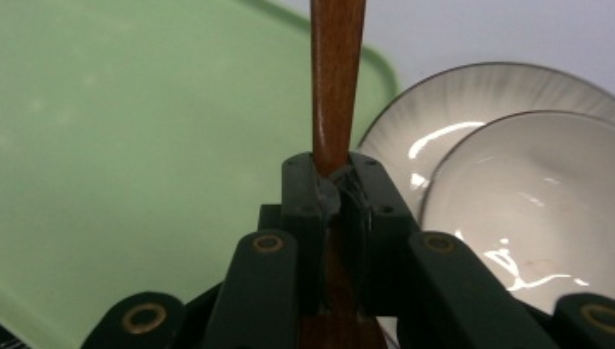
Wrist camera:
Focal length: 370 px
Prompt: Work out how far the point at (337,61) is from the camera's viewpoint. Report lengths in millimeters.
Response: 81 mm.

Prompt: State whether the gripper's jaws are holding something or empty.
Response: The gripper's jaws are holding a brown wooden object.

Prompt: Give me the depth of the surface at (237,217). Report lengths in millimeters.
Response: 236 mm.

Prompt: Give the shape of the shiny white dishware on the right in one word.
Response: Round

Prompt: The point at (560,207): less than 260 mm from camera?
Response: Yes.

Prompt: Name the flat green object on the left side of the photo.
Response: A light green tray

